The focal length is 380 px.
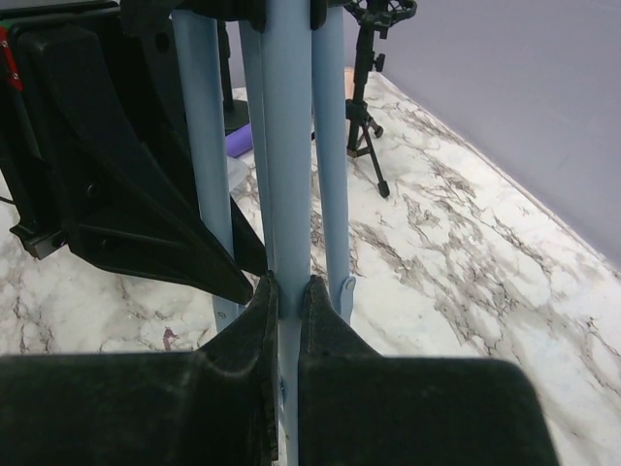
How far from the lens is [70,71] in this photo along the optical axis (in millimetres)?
121

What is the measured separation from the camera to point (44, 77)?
11.8 centimetres

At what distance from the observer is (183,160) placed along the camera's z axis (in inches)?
6.58

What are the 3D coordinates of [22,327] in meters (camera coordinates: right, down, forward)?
(-0.284, 0.090, 0.367)

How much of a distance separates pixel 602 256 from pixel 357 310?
1.049 feet

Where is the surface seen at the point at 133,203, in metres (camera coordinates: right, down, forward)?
(-0.076, -0.014, 0.160)

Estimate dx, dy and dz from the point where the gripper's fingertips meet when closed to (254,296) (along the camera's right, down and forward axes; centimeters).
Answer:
(-1.3, 0.0, -2.9)

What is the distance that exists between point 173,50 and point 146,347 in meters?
0.29

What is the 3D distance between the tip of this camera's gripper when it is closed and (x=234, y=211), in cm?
5.0

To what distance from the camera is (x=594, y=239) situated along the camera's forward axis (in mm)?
475

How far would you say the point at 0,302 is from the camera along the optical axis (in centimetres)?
38.6

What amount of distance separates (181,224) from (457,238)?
0.40m

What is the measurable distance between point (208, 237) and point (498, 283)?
36.9 cm

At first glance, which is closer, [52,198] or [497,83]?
[52,198]

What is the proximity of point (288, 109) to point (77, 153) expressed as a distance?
0.10m

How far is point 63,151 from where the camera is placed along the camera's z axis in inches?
5.53

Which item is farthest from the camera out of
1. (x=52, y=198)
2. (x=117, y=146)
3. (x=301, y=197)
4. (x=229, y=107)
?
(x=229, y=107)

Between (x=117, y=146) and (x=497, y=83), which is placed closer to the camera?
(x=117, y=146)

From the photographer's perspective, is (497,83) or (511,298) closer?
(511,298)

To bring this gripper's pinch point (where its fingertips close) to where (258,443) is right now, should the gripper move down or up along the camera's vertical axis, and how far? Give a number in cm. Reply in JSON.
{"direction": "down", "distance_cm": 2.0}

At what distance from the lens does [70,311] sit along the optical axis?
0.38 meters

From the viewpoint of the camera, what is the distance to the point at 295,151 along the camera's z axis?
0.350ft

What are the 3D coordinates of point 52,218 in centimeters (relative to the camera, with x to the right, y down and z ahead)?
(-11.7, -0.8, 16.9)

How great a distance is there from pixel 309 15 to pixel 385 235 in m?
0.40

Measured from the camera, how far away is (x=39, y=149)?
14.2 centimetres

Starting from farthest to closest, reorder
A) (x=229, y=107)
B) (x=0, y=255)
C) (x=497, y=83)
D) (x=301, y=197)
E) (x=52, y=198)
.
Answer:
(x=229, y=107) → (x=497, y=83) → (x=0, y=255) → (x=52, y=198) → (x=301, y=197)

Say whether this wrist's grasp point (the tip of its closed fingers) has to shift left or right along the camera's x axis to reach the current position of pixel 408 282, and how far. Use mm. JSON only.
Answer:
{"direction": "right", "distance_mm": 111}
